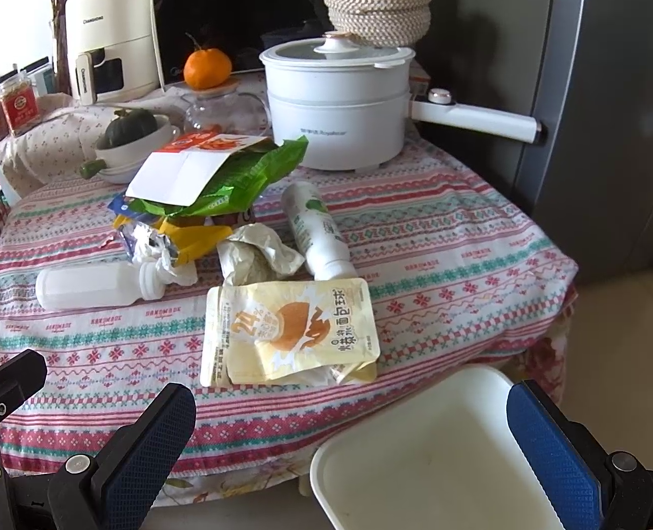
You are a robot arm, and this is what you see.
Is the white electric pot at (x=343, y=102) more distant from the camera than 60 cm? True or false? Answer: False
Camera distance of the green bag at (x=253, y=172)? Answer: 36.7 cm
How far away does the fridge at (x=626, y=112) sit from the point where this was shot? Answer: 44.5 cm
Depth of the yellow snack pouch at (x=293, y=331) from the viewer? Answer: 31.5 cm
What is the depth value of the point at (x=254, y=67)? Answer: 64.0 cm
